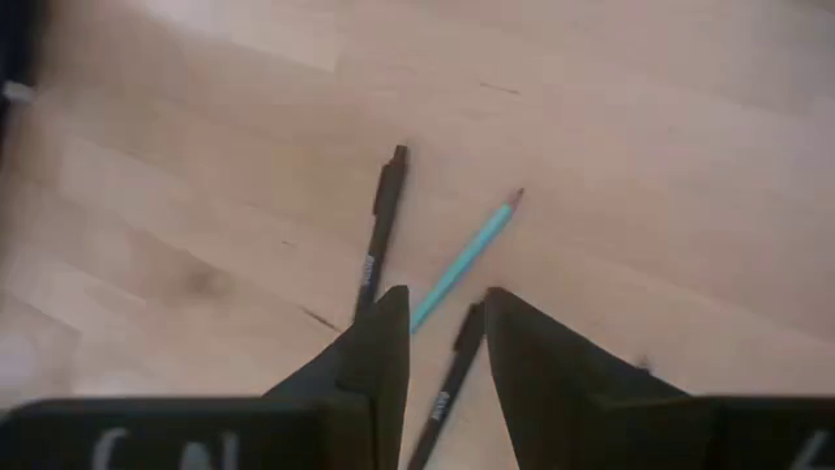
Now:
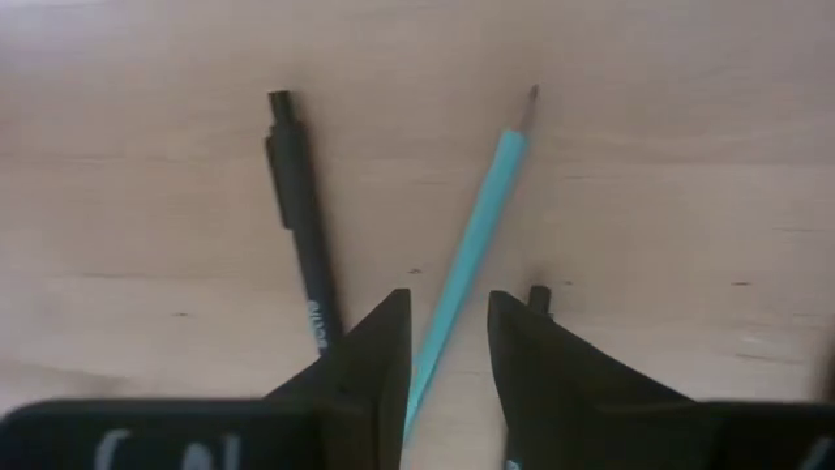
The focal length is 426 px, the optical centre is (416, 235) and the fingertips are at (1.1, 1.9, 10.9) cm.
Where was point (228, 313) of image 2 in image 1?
[315, 250]
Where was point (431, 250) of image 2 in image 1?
[444, 250]
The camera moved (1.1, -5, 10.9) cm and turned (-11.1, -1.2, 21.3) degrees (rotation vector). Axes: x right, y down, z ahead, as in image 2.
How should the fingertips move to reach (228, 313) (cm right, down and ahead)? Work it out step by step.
Same point in image 1: (315, 250)
Lens distortion: small
With the camera's turn undone = (315, 250) rotated by (11.1, 1.2, -21.3) degrees = (321, 203)
Parallax in y = 203 − 313 = -110 px
Pixels from centre = 203 − 235 = -32 px
Depth = (focal length × move down − pixels from centre × move ahead) ÷ parallax = (426 × (-5) − (-32) × 10.9) ÷ (-110) = (-2130 − (-348.8)) ÷ (-110) = -1781.2 ÷ (-110) = 16.2 cm
Right of the camera = (x − centre x) × depth ÷ focal length = (228 − 416) × 16.2 ÷ 426 = -7.1 cm
Down from the camera = (y − centre y) × depth ÷ focal length = (313 − 235) × 16.2 ÷ 426 = 3.0 cm
From the fingertips = (right, down, depth) − fingertips = (-7.1, 3.0, 16.2) − (1.1, 1.9, 10.9) = (-8.2, 1.1, 5.3) cm
If I closed now, would that point be between the fingertips? no
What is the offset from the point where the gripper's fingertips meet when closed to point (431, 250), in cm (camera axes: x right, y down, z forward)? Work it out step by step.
Same point in image 1: (444, 250)
Lens distortion: small
With the camera's turn undone = (444, 250) rotated by (11.1, 1.2, -21.3) degrees = (441, 156)
Parallax in y = 156 − 250 = -94 px
Pixels from centre = 156 − 235 = -79 px
Depth = (focal length × move down − pixels from centre × move ahead) ÷ parallax = (426 × (-5) − (-79) × 10.9) ÷ (-94) = (-2130 − (-861.1)) ÷ (-94) = -1268.9 ÷ (-94) = 13.5 cm
Right of the camera = (x − centre x) × depth ÷ focal length = (431 − 416) × 13.5 ÷ 426 = 0.5 cm
Down from the camera = (y − centre y) × depth ÷ focal length = (250 − 235) × 13.5 ÷ 426 = 0.5 cm
From the fingertips = (right, down, depth) − fingertips = (0.5, 0.5, 13.5) − (1.1, 1.9, 10.9) = (-0.6, -1.4, 2.6) cm
If I closed now, would that point be between the fingertips? no
